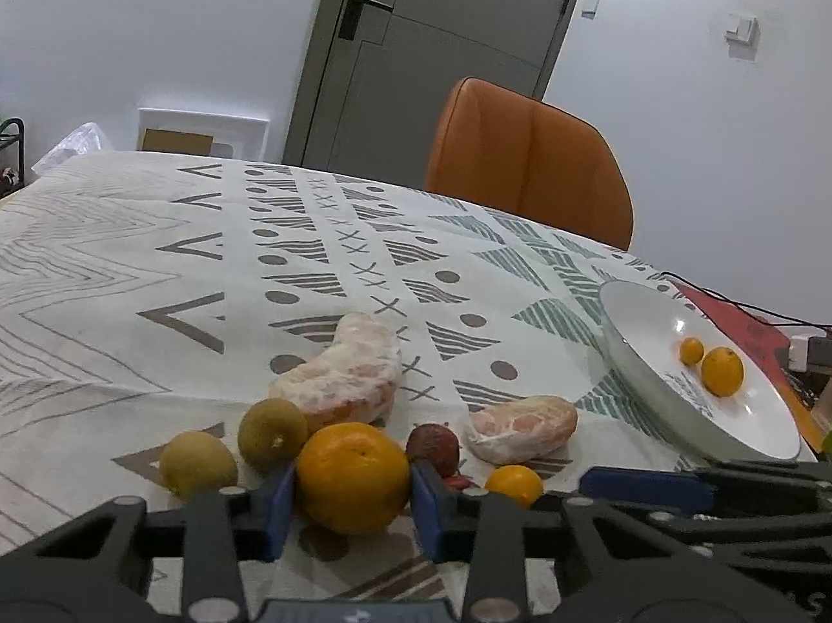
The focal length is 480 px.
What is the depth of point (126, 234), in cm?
28.3
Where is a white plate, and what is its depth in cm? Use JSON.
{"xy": [645, 326], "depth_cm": 35.3}
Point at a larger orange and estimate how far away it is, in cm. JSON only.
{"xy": [352, 472], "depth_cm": 14.0}
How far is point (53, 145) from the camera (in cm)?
134.2
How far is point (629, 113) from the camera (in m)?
1.121
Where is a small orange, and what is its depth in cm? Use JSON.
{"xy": [721, 367], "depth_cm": 30.8}
